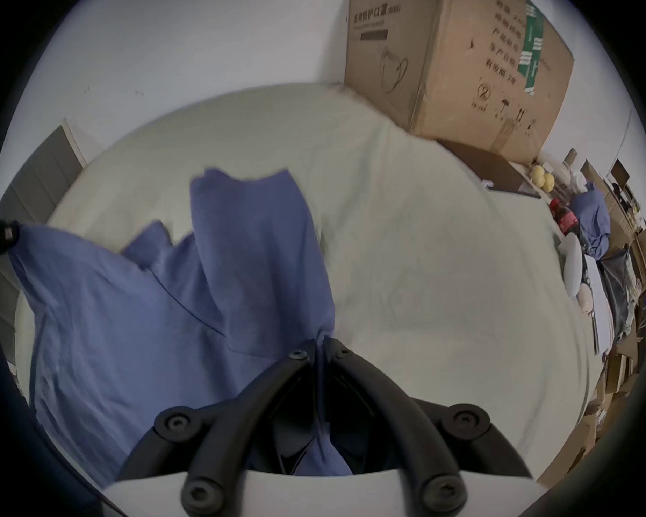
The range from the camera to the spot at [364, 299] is 156mm.
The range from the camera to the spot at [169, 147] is 283mm.
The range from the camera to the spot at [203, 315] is 140mm.
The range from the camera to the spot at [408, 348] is 137mm.
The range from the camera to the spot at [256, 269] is 157mm.
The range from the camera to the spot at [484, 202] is 232mm.
